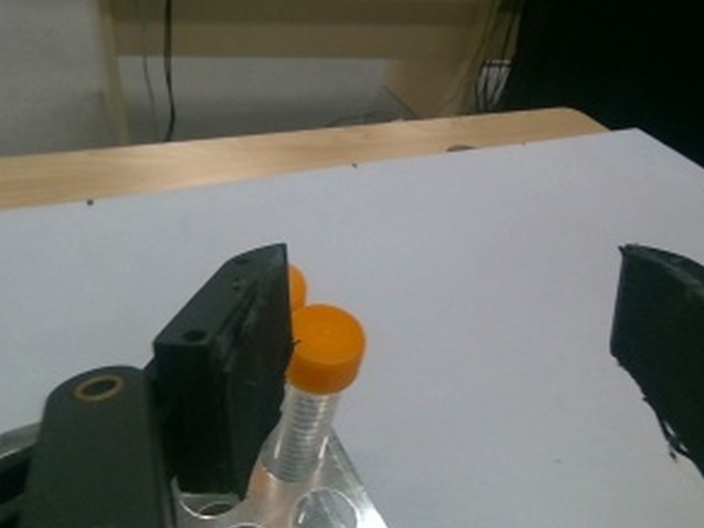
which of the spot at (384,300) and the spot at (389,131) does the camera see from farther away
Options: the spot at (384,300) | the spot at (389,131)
the spot at (389,131)
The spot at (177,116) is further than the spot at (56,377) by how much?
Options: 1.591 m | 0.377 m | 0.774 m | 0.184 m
1.591 m
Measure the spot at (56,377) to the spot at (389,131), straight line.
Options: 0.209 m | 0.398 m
0.398 m
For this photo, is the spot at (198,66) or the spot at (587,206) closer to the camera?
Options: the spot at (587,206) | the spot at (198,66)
the spot at (587,206)
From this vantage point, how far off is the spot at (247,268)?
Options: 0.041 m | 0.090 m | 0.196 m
0.090 m
